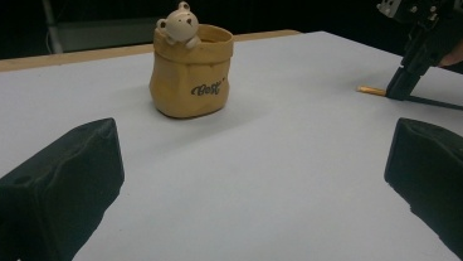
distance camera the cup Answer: 25.6 cm
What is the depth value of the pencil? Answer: 39.4 cm
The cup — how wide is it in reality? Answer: 7.3 cm
